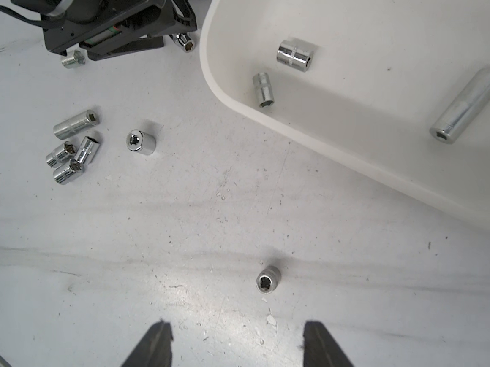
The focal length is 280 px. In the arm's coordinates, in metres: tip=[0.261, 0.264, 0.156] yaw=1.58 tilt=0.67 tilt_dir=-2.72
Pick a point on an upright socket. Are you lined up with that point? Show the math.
Upright socket: pixel (268, 279)
Going straight down, the gripper lands at: (293, 269)
Offset right in the picture ≈ -0.016 m
Offset up in the picture ≈ -0.005 m
Picture right, in the arm's axes = (cos(yaw), sin(yaw)) = (cos(1.58), sin(1.58)) = (-0.009, 1.000)
Picture up, in the arm's axes = (-sin(yaw), cos(yaw)) = (-1.000, -0.009)
Move = offset right * picture right + offset up * picture up = -0.016 * (-0.009, 1.000) + (-0.005) * (-1.000, -0.009) = (0.005, -0.016) m
New position = tip + move = (0.261, 0.264) + (0.005, -0.016) = (0.266, 0.248) m
Length of the move = sqrt(0.005^2 + (-0.016)^2) = 0.017 m
Lined up (within 0.02 m)? 0.017 < 0.02, so yes
